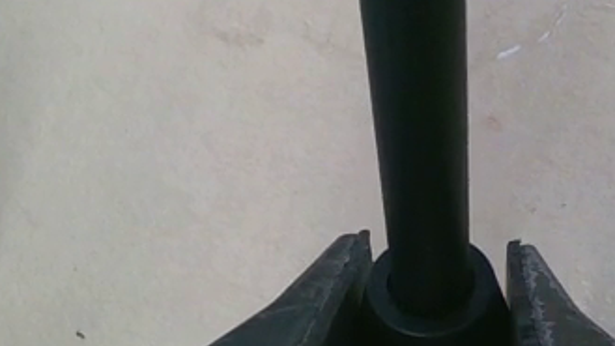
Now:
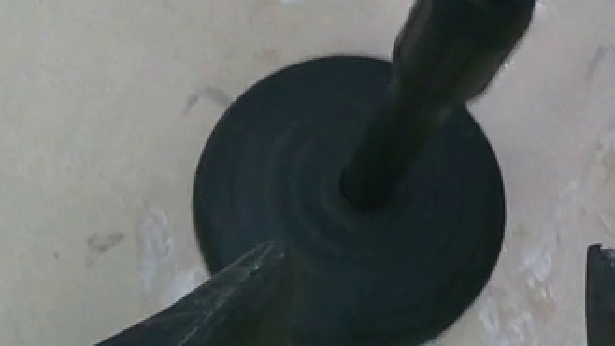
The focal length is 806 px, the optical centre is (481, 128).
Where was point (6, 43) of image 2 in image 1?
[226, 141]
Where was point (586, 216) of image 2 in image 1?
out of view
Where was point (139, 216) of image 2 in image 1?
hidden
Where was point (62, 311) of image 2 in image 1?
out of view
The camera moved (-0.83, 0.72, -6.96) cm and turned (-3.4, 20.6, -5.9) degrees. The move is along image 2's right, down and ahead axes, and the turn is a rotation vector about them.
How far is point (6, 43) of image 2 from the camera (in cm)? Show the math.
Match in image 1: (226, 141)
Lens distortion: small
Without the rotation = (226, 141) rotated by (3.4, -20.6, 5.9) degrees = (-150, 41)
Parallax in x = -150 − 6 = -156 px
Pixels from centre = -150 − 481 = -631 px
Depth = (focal length × move right − pixels from centre × move ahead) / parallax = (806 × (-0.83) − (-631) × (-6.96)) / (-156) = (-668.98 − 4391.76) / (-156) = -5060.74 / (-156) = 32.4 cm
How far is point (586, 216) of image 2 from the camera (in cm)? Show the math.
Match in image 1: out of view, so can't triangulate
Depth by eye ≈ 33.8 cm
